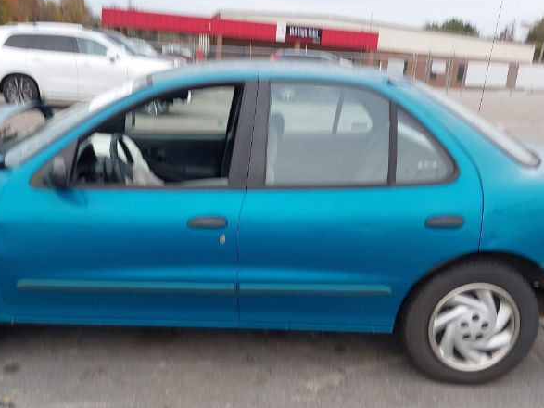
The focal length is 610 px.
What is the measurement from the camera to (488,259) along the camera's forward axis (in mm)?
3133

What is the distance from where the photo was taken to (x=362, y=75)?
330 cm

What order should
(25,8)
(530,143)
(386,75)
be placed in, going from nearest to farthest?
(386,75), (530,143), (25,8)

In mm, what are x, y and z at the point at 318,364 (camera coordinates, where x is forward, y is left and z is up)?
(3380, -255, -889)

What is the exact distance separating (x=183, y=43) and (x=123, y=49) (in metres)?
37.9

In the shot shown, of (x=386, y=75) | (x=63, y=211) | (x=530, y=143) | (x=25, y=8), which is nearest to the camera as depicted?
(x=63, y=211)

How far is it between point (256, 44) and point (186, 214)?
40.7m

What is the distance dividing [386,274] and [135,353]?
56.8 inches

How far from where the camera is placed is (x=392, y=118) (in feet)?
10.3

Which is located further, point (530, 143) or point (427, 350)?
point (530, 143)

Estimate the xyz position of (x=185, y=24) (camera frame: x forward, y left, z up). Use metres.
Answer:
(39.66, 5.55, 11.47)

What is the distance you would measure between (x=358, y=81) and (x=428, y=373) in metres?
1.56

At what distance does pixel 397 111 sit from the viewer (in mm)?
3146

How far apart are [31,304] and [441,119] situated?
7.46ft

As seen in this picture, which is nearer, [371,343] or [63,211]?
[63,211]

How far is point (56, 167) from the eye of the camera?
9.39ft

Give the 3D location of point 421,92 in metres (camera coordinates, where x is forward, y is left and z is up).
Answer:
(3.37, -0.79, 0.59)

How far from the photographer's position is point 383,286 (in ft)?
10.1

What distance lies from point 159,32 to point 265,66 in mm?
45747

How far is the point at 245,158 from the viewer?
3056mm

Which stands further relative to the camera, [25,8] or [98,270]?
[25,8]

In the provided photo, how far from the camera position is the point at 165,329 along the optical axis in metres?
3.63

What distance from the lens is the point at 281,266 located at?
301 centimetres
